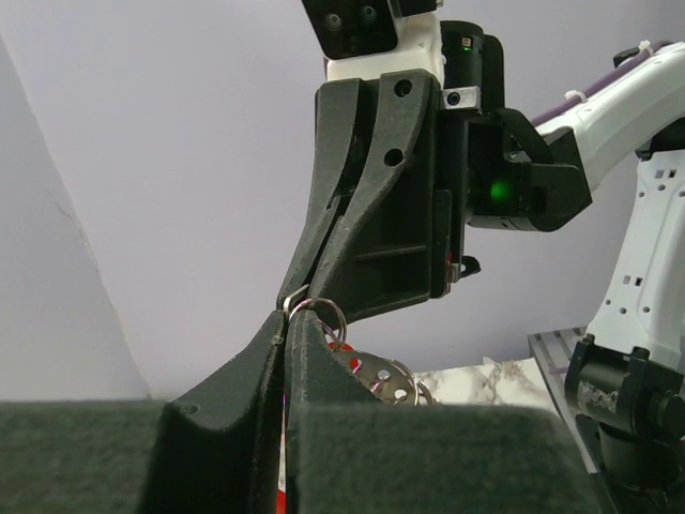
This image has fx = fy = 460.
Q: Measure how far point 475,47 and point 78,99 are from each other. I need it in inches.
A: About 29.2 inches
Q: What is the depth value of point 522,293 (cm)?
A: About 76.0 centimeters
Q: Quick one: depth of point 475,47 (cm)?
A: About 27.8 centimeters
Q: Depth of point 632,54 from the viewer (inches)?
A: About 16.5 inches
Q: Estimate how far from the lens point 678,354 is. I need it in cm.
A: About 42.7 centimeters
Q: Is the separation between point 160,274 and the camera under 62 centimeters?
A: No
